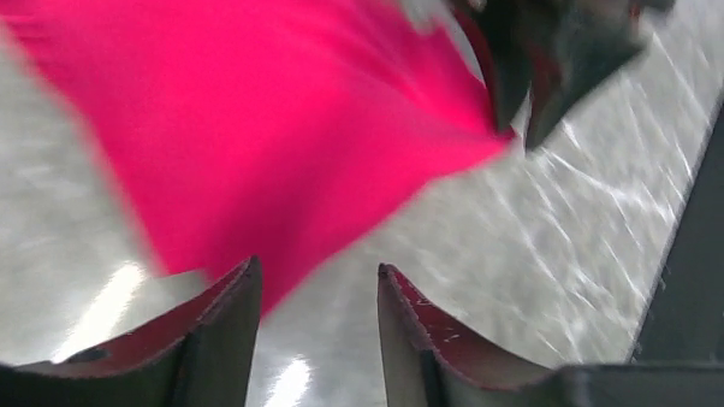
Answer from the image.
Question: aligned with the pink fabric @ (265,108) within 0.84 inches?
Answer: No.

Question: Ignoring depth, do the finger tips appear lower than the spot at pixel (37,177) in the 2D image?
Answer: Yes.

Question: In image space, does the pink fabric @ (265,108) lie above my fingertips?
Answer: Yes.

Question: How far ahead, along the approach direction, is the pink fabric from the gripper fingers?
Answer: Approx. 5.0 inches.

